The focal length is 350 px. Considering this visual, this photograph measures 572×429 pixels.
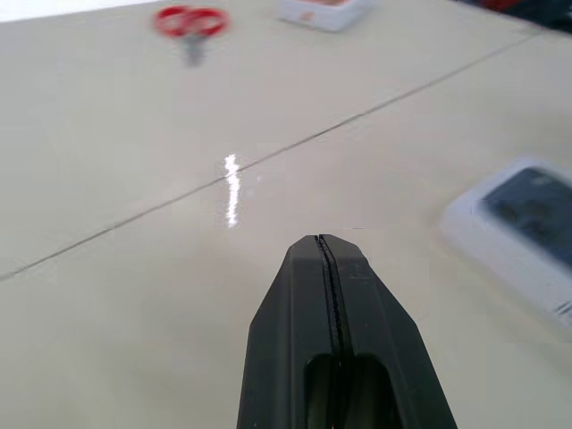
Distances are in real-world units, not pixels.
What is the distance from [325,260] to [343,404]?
0.092ft

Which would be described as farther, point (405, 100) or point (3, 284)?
point (405, 100)

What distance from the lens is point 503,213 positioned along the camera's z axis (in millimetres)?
198

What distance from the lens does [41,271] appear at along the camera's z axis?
0.191 metres

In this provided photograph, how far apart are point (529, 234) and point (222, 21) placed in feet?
1.352

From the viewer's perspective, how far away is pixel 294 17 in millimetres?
442

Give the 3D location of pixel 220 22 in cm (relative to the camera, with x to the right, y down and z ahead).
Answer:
(-8.2, -24.0, 43.4)

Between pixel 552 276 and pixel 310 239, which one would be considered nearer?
pixel 310 239

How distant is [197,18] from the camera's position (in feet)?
1.437

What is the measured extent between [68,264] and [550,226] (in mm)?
267

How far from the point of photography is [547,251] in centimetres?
17.9

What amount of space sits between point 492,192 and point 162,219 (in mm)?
201

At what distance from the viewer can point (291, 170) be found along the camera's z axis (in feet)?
0.837

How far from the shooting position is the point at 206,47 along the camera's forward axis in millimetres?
383

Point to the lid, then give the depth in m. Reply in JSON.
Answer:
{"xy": [527, 209], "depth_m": 0.200}

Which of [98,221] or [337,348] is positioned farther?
[98,221]

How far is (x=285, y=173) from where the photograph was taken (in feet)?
0.829

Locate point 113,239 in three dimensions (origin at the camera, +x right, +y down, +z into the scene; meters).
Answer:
(-0.103, 0.014, 0.207)
